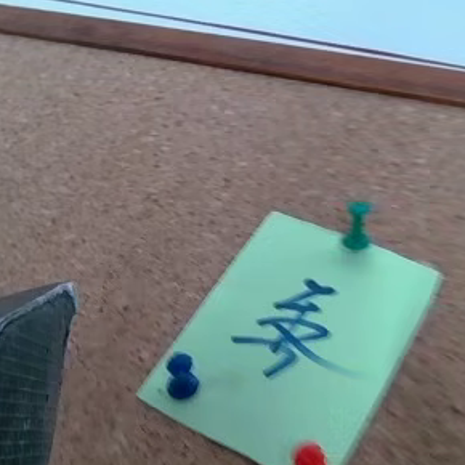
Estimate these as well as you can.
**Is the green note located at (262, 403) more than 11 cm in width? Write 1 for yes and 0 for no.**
0

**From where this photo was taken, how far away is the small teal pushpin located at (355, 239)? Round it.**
18 cm

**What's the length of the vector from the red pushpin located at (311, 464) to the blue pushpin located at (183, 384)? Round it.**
4 cm

